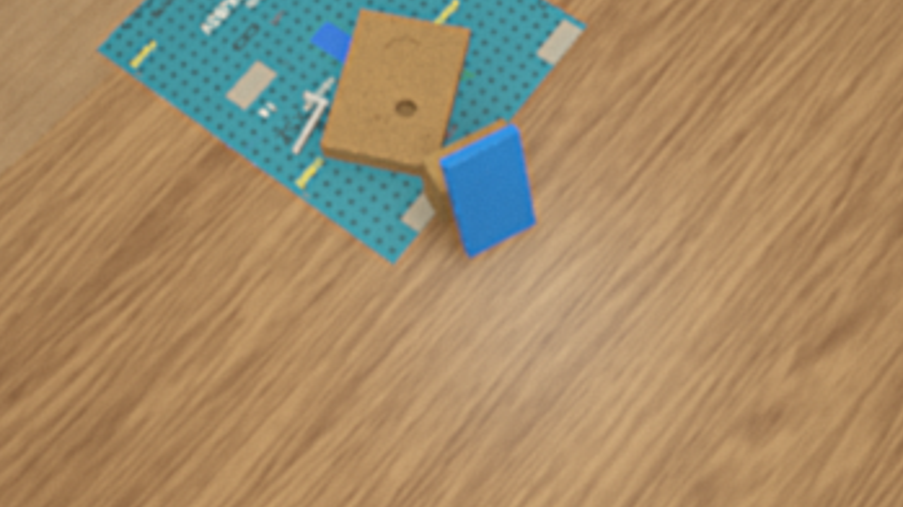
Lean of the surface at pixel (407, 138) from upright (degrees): 90
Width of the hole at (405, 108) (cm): 1.9
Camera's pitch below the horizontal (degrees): 71
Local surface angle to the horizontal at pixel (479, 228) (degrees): 67
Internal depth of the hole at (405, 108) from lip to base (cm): 1.2
